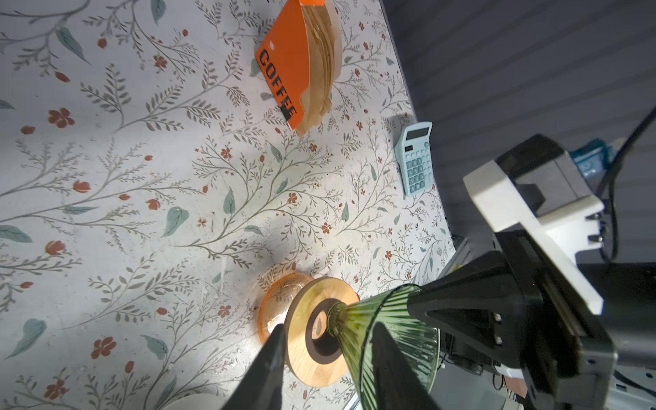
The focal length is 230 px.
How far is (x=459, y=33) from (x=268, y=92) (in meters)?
0.48

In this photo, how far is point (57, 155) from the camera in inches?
8.18

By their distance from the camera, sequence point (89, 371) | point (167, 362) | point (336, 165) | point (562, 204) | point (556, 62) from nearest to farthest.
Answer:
point (562, 204) < point (89, 371) < point (167, 362) < point (336, 165) < point (556, 62)

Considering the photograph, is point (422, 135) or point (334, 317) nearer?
point (334, 317)

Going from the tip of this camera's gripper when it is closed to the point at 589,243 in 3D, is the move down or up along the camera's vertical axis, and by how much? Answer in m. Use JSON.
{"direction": "up", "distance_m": 0.030}

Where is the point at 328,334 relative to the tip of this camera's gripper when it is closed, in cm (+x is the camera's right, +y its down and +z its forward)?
(0.1, 8.0, 15.6)

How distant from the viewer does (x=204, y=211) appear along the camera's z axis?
27.5cm

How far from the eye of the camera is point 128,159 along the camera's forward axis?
238 mm

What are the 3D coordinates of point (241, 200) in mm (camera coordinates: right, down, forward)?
(-114, -5, 303)

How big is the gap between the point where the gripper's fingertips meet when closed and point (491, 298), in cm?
12.3

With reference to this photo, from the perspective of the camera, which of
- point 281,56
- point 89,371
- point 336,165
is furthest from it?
point 336,165

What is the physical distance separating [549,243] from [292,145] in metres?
0.31

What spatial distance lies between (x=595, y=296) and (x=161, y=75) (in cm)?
40.8

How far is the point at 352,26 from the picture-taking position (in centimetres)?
47.5

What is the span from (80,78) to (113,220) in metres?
0.13

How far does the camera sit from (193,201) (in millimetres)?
269

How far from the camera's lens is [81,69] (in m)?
0.22

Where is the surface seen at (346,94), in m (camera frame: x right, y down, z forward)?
(0.036, -0.200, 0.445)

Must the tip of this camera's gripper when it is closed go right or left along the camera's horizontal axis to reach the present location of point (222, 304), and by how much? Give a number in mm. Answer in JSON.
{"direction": "left", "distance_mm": 126}

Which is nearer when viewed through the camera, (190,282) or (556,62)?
(190,282)

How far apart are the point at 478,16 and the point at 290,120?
48.0cm

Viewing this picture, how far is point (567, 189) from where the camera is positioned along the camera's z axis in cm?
11.8

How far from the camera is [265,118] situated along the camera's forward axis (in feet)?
1.10

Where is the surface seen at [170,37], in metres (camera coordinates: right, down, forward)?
(-0.187, -0.185, 0.272)

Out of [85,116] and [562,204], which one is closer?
[562,204]

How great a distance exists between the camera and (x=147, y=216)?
0.24 meters

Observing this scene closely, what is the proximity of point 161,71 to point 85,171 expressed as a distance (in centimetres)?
12.7
